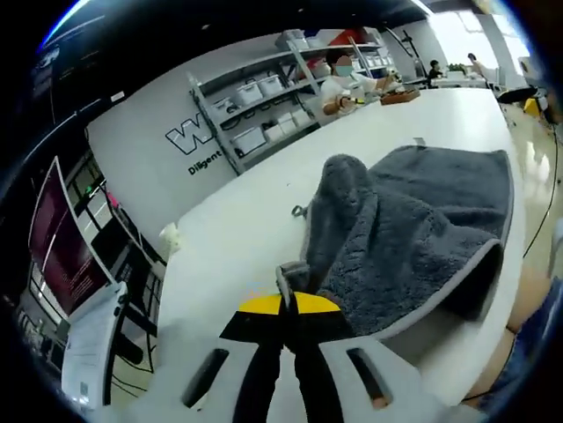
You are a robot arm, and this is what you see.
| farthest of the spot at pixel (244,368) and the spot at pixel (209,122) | the spot at pixel (209,122) |
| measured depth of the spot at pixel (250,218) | 0.51 m |
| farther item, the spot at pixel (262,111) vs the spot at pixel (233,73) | the spot at pixel (262,111) |
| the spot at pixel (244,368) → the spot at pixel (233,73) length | 2.81 m |
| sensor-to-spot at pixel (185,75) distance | 2.00 m |
